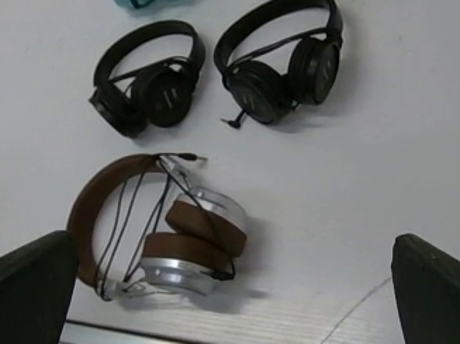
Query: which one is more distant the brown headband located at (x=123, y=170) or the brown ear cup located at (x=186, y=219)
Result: The brown headband.
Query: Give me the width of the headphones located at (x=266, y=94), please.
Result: 13.0 cm.
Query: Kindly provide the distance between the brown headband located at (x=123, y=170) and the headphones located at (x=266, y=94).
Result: 18.8 cm.
